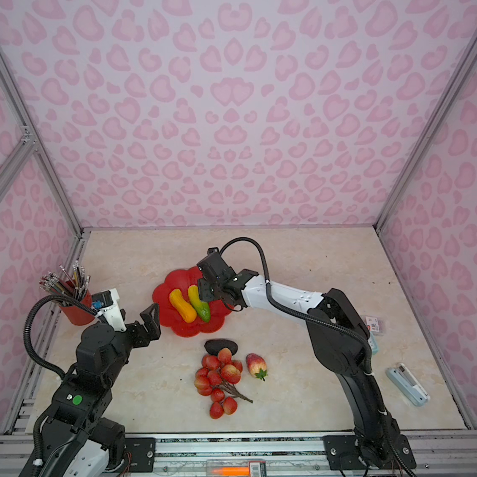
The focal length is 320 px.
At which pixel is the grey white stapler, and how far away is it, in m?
(400, 374), 0.848 m
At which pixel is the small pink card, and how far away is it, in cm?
(372, 325), 94.0 cm
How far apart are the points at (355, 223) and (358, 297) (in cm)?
36.9
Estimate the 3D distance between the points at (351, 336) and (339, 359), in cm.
5.0
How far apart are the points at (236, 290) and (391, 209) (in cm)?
83.7
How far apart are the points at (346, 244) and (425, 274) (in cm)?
27.1
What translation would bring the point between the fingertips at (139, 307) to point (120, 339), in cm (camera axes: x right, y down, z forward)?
-1.3, 4.4, -11.7
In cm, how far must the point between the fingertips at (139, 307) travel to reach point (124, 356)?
15.0
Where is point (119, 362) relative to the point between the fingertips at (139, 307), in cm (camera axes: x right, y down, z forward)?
-0.5, 8.0, -14.7
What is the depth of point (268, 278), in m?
0.680
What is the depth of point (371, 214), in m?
1.237
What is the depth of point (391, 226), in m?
1.213
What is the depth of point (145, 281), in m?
1.081
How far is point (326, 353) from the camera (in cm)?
56.8
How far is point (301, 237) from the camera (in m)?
1.216
